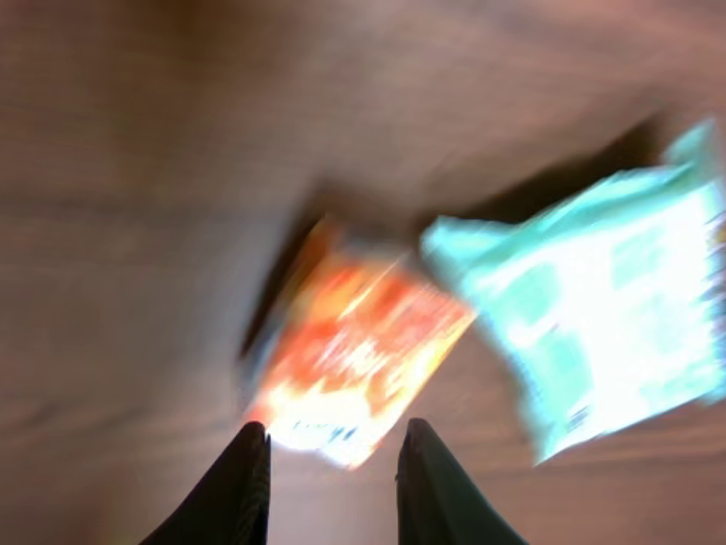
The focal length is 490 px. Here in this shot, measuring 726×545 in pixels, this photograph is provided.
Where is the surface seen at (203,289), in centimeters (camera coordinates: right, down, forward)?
(-5.5, 0.6, 16.4)

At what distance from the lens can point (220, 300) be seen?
0.167m

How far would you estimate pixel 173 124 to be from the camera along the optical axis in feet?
0.445

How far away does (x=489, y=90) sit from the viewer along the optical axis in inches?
5.67

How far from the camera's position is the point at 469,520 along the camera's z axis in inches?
2.37

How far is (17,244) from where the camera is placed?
14.6cm

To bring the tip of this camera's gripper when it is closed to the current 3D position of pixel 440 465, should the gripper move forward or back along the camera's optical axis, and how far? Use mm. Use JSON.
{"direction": "back", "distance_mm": 22}

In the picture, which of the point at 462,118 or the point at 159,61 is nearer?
the point at 159,61

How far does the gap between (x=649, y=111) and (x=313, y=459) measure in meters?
0.182

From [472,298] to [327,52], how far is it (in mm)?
85

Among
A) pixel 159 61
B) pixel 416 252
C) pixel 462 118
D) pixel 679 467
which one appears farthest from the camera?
pixel 679 467

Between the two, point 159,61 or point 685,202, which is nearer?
point 159,61

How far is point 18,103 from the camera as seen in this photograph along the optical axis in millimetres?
126

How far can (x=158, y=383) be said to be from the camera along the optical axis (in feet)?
0.599

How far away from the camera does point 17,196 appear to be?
0.456 ft

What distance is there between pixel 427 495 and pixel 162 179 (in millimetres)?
118

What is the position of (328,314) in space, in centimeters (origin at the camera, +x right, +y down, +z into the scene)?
(-1.1, 1.3, 14.9)

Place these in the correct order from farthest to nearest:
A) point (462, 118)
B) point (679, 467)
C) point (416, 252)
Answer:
point (679, 467) > point (416, 252) > point (462, 118)

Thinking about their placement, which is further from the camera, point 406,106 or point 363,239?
point 363,239

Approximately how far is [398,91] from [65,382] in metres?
0.157

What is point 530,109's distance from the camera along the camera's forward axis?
0.149 metres

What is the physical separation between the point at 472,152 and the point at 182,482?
18.4 centimetres

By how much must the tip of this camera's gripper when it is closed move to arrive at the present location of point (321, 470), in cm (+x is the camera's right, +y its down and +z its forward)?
(-1.1, 5.5, 12.6)

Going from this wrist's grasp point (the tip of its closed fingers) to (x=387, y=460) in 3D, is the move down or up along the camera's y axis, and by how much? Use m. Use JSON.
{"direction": "down", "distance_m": 0.051}

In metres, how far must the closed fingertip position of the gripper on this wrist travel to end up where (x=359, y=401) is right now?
0.066

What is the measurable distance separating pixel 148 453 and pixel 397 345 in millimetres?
124

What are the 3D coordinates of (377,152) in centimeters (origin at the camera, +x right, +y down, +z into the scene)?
(0.4, -3.6, 14.9)
